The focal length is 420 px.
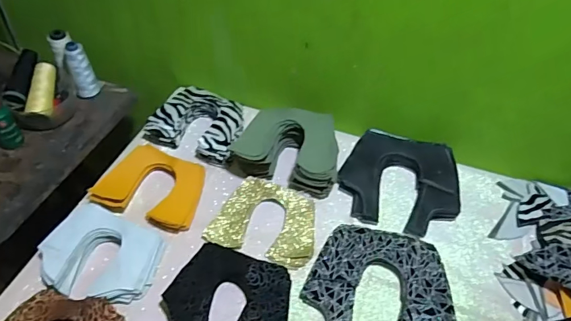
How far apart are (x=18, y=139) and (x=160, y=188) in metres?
0.286

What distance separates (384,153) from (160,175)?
1.301 feet

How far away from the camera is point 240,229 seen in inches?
26.37

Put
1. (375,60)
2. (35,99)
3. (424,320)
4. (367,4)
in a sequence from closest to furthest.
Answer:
(424,320), (367,4), (375,60), (35,99)

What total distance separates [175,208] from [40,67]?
411 mm

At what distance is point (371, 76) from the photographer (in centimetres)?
73.8

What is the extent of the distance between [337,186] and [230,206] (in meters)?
0.186

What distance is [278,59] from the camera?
76.9cm

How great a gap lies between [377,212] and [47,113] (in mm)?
624

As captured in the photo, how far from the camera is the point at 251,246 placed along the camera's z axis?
65.3 centimetres

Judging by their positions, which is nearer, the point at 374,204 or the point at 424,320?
the point at 424,320

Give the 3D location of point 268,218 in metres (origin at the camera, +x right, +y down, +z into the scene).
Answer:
(-0.028, 0.094, 0.681)

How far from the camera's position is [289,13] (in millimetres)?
692

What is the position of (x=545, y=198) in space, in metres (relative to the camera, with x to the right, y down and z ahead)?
(0.438, 0.065, 0.716)

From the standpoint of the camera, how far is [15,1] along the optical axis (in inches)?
36.28

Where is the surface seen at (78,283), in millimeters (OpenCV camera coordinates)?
(-289, 171, 591)

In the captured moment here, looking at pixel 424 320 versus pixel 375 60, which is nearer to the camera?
pixel 424 320

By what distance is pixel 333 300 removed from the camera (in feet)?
1.898

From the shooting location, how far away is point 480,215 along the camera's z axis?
0.712 metres

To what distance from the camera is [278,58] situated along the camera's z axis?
30.21 inches

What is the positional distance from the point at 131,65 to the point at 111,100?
0.121 m

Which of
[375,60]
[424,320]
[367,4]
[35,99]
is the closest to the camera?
[424,320]

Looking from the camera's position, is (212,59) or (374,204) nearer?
(374,204)
